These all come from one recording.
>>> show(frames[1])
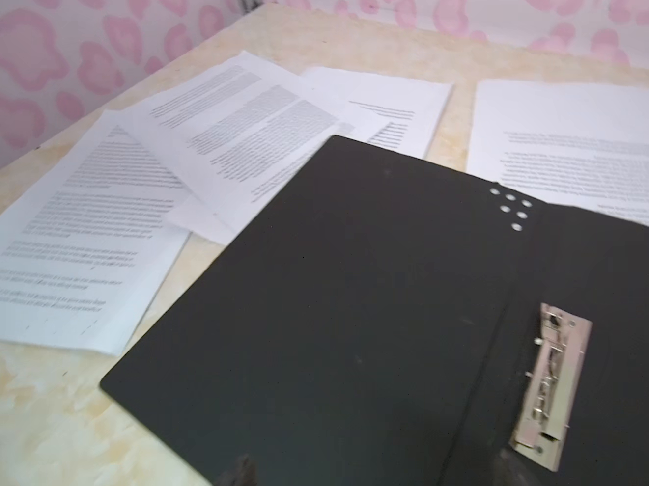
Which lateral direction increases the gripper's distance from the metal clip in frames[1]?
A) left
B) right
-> A
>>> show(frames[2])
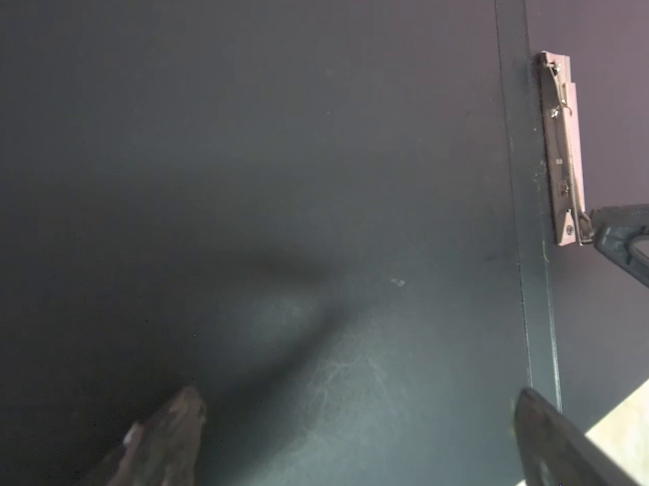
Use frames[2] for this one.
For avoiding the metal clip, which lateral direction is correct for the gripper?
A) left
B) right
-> A
